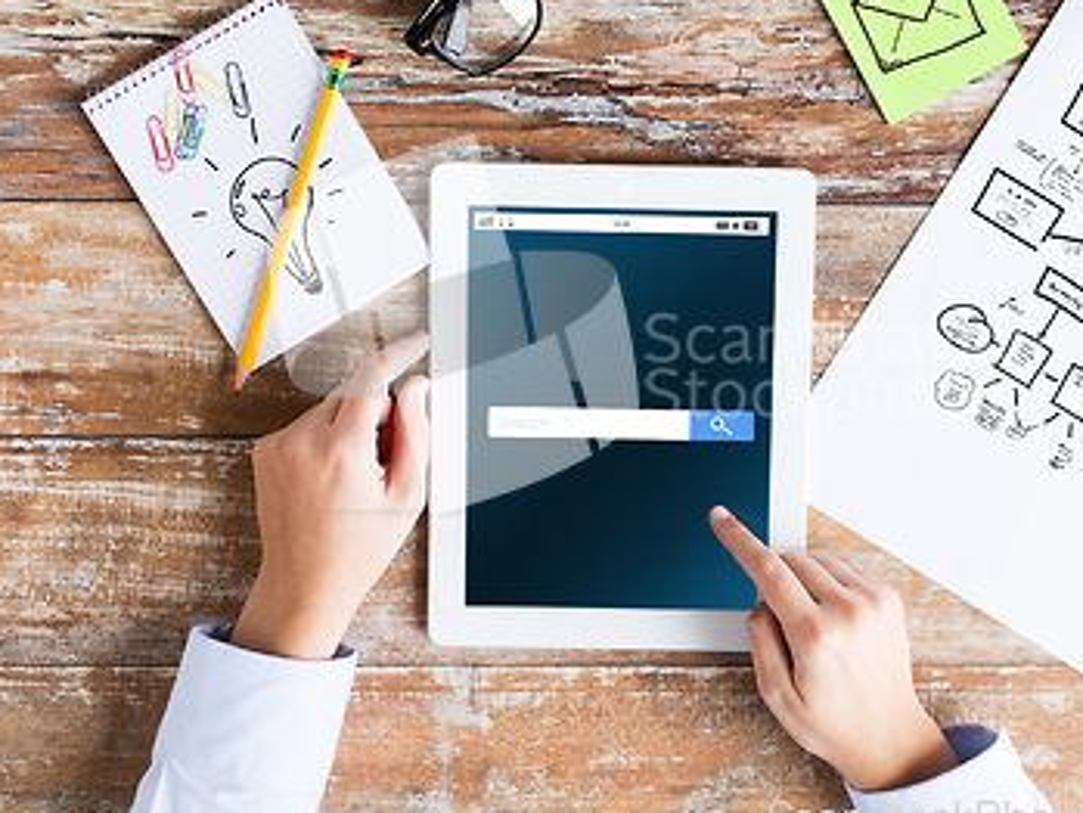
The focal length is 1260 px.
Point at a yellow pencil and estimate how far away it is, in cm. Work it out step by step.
Position in the image: (290, 218)
Endpoints: (237, 389), (342, 51)
Size in the image = sqrt((342 - 237)**2 + (389 - 51)**2) = 354 px
Actual size ~ 16.9 cm
Depth = focal length * actual size / size in the image = 1260 * 16.9 / 354 = 60.2 cm
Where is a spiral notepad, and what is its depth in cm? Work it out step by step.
Position in the image: (246, 175)
Endpoints: (166, 54), (355, 308)
Size in the image = sqrt((355 - 166)**2 + (308 - 54)**2) = 317 px
Actual size ~ 15.3 cm
Depth = focal length * actual size / size in the image = 1260 * 15.3 / 317 = 60.8 cm
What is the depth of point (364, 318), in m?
0.615
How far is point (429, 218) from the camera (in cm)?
60.9
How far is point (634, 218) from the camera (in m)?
0.603
